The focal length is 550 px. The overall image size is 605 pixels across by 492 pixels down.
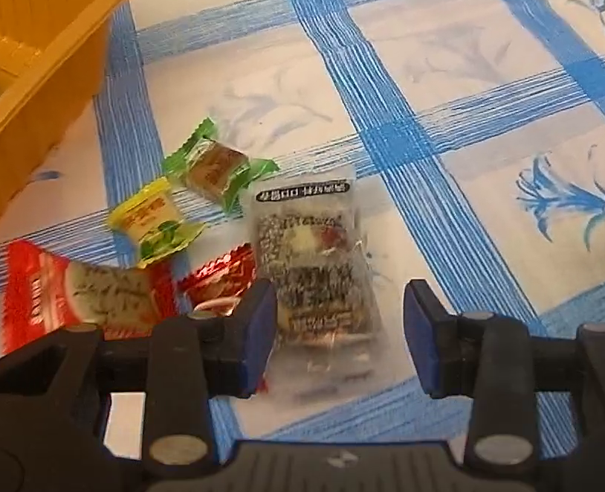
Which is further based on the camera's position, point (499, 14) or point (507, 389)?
point (499, 14)

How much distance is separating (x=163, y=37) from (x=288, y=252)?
0.159 metres

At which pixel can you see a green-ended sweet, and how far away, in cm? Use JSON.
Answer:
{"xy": [215, 170], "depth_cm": 22.3}

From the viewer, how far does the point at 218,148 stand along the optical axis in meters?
0.229

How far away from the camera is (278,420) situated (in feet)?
0.618

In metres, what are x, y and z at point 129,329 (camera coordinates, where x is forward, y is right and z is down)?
(0.180, -0.058, 0.029)

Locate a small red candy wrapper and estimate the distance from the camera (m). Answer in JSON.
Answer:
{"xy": [219, 278], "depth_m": 0.199}

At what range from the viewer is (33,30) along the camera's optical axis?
10.48 inches

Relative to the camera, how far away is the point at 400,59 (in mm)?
268

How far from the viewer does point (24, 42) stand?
0.277m

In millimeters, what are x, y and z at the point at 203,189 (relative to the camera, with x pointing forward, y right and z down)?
(227, -41, -23)

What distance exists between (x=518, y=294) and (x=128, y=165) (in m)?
0.177

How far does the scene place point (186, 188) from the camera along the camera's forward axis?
0.234 m

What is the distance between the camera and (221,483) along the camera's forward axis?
6.0cm

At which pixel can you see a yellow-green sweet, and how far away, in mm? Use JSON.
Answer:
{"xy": [156, 225], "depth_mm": 210}

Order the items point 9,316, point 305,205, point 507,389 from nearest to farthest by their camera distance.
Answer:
point 507,389 < point 9,316 < point 305,205

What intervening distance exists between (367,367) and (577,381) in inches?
3.79

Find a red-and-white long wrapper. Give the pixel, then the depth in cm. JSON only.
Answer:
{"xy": [89, 292], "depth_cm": 17.5}

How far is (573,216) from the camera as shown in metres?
0.221

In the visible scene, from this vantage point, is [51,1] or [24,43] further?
[24,43]

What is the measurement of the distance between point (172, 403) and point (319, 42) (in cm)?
23.9
